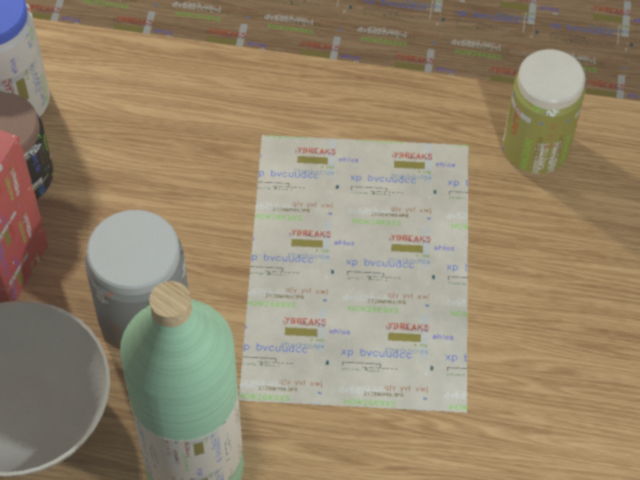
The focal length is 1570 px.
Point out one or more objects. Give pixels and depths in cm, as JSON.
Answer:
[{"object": "jar", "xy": [130, 266], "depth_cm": 137.9}]

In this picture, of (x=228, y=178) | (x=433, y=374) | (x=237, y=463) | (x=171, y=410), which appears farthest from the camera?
(x=228, y=178)

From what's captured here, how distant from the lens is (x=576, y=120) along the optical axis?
1522mm

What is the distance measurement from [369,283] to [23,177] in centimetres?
34.4

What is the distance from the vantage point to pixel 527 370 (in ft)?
4.818

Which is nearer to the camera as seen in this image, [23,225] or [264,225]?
[23,225]

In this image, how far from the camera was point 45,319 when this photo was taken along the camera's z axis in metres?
1.445

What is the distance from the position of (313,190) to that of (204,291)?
15.6 centimetres

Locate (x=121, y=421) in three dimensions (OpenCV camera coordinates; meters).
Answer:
(-0.181, 0.166, 1.438)

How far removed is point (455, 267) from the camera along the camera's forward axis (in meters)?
1.524

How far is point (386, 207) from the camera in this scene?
155.9 centimetres

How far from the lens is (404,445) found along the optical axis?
1428 mm

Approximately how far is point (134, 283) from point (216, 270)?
0.533 ft

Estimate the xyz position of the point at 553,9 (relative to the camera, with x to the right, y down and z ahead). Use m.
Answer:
(0.387, -0.382, 2.611)

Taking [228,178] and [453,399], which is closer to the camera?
[453,399]

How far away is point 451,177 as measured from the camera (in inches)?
62.12

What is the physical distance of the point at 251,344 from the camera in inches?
58.24

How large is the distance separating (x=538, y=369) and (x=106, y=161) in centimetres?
47.8
